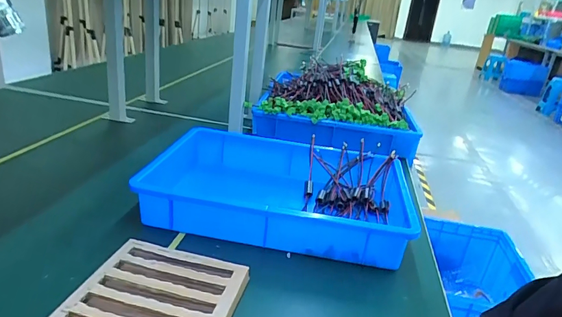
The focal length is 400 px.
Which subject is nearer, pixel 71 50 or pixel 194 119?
pixel 194 119

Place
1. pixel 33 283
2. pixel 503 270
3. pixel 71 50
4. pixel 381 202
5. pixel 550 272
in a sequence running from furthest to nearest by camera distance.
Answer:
pixel 71 50 > pixel 550 272 > pixel 503 270 > pixel 381 202 > pixel 33 283

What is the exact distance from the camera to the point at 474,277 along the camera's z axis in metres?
1.244

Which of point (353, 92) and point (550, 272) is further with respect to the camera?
point (550, 272)

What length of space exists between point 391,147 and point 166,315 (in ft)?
2.203

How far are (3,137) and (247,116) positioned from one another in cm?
63.5

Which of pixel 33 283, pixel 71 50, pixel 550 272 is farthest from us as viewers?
pixel 71 50

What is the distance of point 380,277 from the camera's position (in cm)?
56.5

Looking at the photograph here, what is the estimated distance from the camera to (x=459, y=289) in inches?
47.84

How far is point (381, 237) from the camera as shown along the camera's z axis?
54.9 centimetres

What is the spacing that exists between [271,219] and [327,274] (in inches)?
4.42

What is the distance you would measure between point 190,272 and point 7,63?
2408 millimetres

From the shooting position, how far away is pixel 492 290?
1199 millimetres

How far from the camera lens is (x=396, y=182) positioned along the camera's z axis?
0.748 metres

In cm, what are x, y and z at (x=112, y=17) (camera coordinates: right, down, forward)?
(-33.6, -28.1, 79.1)

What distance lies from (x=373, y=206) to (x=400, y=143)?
30.5 cm

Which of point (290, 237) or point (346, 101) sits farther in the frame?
point (346, 101)

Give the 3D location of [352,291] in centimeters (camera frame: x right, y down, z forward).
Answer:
(9.7, 18.1, 53.8)

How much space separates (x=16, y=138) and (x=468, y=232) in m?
1.306

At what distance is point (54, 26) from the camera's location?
2.062 m

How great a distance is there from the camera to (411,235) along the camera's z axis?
54.1 cm

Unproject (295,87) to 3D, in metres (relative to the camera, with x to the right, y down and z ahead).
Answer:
(0.038, -0.192, 1.072)

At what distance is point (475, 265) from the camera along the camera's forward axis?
1246 mm
